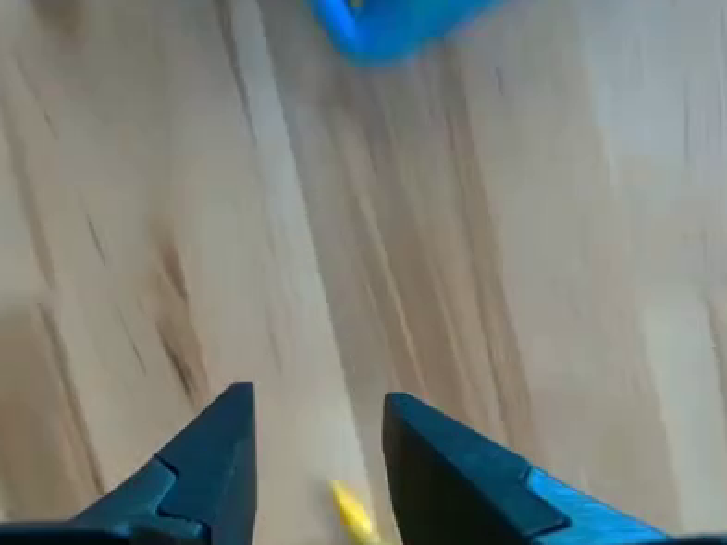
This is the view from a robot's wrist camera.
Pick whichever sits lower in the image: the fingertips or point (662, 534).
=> Point (662, 534).
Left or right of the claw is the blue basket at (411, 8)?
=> Right.
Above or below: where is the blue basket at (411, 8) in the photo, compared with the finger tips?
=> Above.
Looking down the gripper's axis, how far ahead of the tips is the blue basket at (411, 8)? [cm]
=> 4.2cm.
